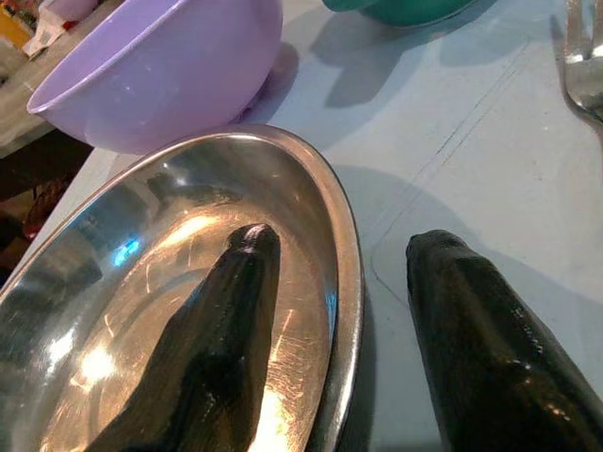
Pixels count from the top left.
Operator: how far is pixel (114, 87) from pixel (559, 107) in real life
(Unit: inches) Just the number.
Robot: 5.9
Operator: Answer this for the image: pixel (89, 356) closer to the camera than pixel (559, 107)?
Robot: no
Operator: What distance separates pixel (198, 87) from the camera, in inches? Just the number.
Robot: 6.0
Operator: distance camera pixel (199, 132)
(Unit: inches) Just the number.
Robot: 6.3
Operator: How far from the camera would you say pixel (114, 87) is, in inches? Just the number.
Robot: 5.5
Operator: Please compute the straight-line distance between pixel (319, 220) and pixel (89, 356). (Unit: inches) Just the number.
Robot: 4.8
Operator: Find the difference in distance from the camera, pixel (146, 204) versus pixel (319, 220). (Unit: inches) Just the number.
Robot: 2.3
